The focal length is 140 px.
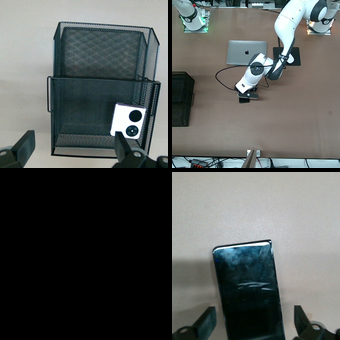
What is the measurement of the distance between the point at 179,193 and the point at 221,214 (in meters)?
0.05

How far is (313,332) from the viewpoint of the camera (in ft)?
0.31

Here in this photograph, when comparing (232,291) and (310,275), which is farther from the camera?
(310,275)

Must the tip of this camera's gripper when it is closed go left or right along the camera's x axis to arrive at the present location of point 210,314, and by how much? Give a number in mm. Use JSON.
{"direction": "left", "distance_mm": 45}

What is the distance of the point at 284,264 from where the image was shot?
0.19 metres

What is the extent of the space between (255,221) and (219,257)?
65mm

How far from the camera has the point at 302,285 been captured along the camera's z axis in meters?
0.19

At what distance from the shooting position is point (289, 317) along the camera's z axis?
7.50 inches

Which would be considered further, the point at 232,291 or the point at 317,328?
the point at 232,291

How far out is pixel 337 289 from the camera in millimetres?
207

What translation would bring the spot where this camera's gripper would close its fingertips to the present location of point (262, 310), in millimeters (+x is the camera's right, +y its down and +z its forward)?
(9, 6, 6)

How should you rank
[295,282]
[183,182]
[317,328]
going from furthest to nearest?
[295,282] > [183,182] > [317,328]

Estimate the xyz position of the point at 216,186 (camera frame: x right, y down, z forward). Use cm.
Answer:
(-4.7, -8.2, 16.3)

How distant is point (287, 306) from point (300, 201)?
15.1cm

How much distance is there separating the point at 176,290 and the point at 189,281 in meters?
0.02

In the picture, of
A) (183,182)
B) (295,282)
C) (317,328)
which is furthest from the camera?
(295,282)

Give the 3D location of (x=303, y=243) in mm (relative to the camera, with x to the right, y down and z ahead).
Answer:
(68, -18, 191)

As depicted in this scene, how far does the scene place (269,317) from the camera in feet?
0.57

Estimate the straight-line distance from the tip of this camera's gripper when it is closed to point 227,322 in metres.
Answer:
0.04

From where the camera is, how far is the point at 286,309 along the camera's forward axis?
7.44 inches

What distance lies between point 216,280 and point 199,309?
1.54 inches

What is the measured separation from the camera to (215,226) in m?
0.17

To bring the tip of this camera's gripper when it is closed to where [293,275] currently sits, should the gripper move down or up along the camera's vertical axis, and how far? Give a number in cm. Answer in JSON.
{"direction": "up", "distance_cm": 3.6}

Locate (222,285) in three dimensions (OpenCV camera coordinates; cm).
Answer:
(-3.9, 3.5, 16.0)

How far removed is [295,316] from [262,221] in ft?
0.39

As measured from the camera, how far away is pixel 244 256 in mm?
164
